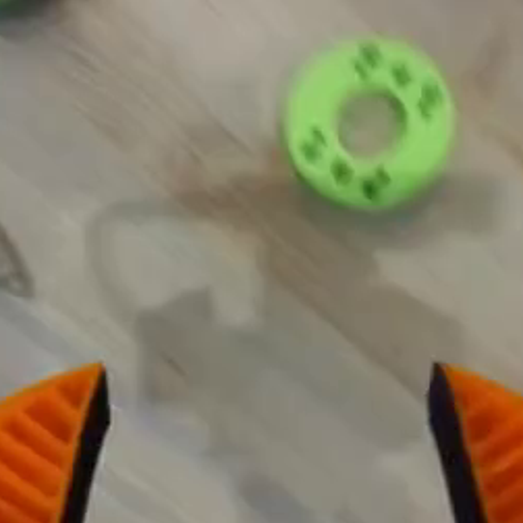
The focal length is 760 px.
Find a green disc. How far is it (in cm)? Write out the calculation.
Location: (372, 63)
Endpoints: (292, 162), (444, 86)
Size in pixels = √((444 - 292)² + (162 - 86)²) = 170 px
Physical size ≈ 8.8 cm
Distance = focal length · physical size / size in pixels = 760 · 8.8 / 170 = 39.3 cm
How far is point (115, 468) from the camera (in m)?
0.444
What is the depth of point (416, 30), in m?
0.405
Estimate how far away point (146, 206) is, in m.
0.414
